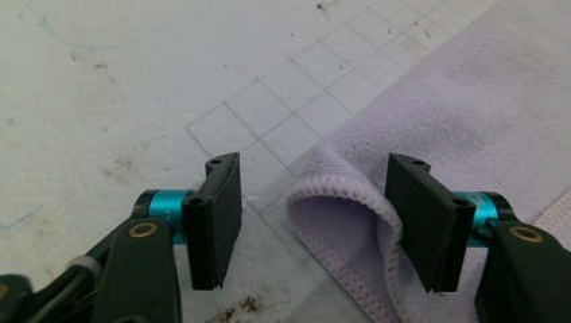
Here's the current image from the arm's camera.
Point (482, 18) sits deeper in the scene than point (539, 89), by 1.1 in.
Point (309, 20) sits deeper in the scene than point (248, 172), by 1.5 in.
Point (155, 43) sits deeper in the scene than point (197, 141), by 0.9 in.
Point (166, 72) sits 5.2 in from the camera.
